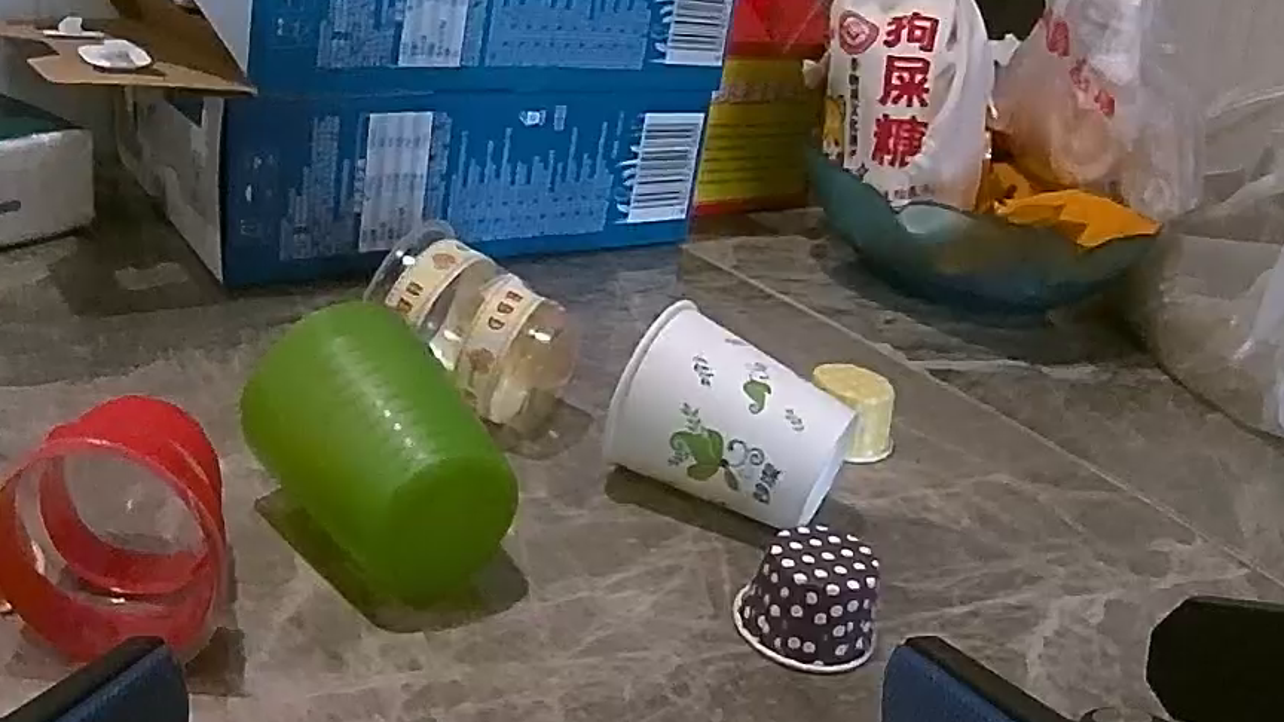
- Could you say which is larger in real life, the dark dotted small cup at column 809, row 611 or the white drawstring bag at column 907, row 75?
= white drawstring bag
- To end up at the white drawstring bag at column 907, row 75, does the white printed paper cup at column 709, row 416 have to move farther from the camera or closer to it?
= farther
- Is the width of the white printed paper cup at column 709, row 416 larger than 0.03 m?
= Yep
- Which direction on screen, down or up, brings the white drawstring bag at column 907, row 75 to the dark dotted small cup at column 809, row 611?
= down
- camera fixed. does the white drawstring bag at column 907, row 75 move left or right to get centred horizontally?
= left
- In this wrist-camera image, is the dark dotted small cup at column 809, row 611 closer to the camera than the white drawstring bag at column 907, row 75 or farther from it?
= closer
